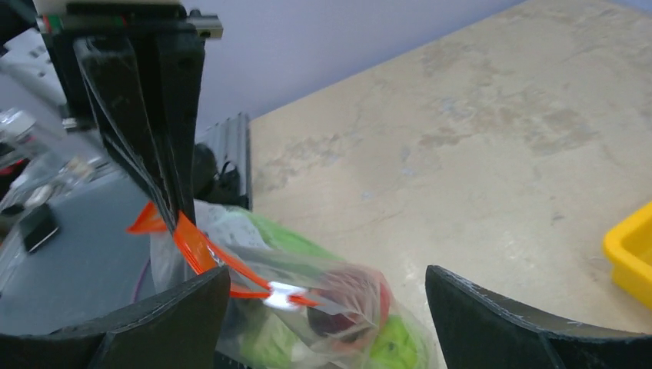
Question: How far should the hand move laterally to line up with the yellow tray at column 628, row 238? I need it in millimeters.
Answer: 253 to the right

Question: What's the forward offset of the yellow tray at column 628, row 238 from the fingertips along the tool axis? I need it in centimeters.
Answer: 9.0

